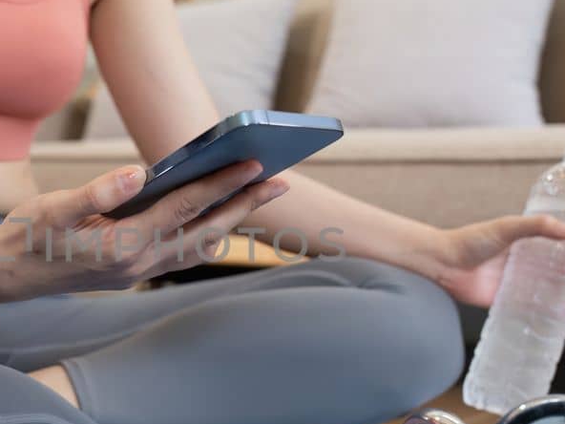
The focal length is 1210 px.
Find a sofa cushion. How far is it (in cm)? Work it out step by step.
Position in the image: (437, 49)
Edge pixels: (318, 79), (550, 10)
Apparent span = sqrt((550 - 318)^2 + (79 - 10)^2) = 242 px
Real span ≈ 40.3 cm
Distance from the camera = focal length * real span / apparent span = 1210 * 40.3 / 242 = 201.5 cm
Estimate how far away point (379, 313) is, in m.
0.895
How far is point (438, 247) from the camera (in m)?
0.969
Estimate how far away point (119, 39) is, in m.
1.066
